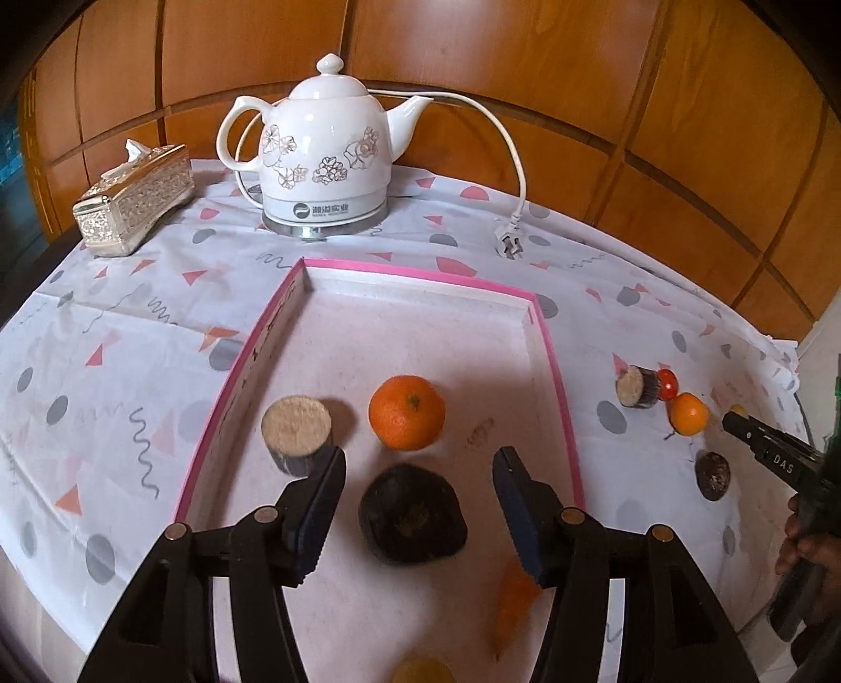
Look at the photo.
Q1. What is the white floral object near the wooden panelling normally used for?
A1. It is a kettle, normally used for boiling water.

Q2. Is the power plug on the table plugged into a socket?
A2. No, the plug is lying loose on the tablecloth.

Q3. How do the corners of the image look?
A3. Dark at the top, with wide-angle distortion.

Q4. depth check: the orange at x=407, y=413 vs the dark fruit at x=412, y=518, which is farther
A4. the orange

